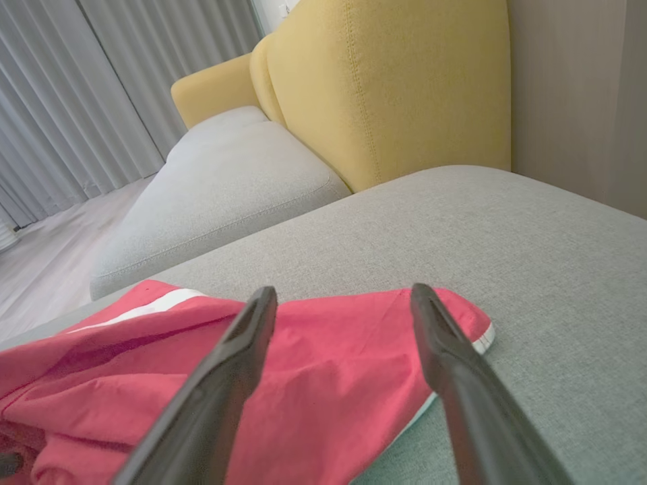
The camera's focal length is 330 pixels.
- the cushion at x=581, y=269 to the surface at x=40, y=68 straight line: 414 cm.
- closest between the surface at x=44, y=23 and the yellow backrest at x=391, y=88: The yellow backrest at x=391, y=88.
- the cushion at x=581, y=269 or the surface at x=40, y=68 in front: The cushion at x=581, y=269.
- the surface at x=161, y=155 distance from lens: 355 cm.
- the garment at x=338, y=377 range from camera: 18 cm.
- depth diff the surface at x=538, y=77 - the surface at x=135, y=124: -283 cm.
